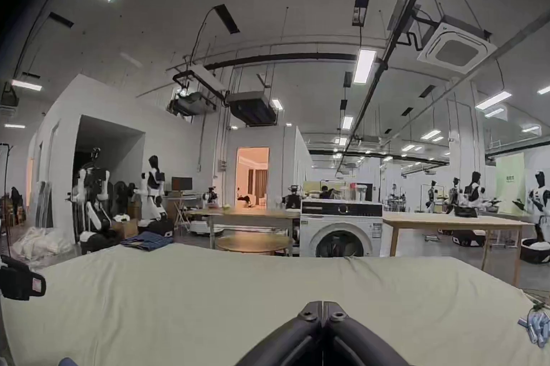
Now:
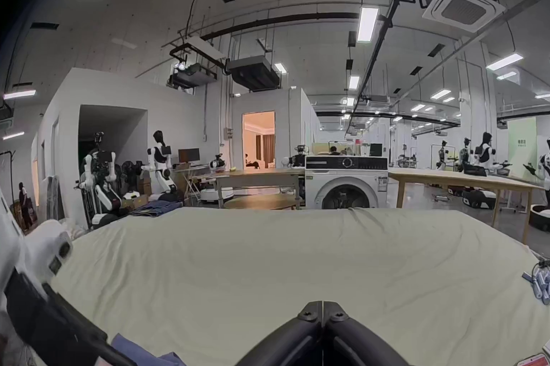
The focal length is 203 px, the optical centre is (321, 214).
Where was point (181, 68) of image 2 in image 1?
[182, 94]
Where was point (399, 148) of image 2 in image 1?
[389, 187]
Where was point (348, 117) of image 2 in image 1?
[339, 156]
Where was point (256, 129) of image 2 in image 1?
[250, 163]
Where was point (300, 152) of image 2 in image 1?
[294, 192]
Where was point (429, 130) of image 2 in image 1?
[418, 169]
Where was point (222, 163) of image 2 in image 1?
[215, 196]
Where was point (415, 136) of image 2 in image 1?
[404, 175]
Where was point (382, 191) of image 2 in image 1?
[376, 237]
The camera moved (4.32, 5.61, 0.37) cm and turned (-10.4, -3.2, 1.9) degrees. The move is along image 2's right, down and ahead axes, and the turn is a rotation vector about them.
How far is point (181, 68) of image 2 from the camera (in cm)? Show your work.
Same point in image 1: (182, 94)
Lens distortion: too large to triangulate
Depth ≈ 361.7 cm
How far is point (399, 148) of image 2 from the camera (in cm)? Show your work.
Same point in image 1: (389, 187)
Lens distortion: too large to triangulate
Depth ≈ 718.9 cm
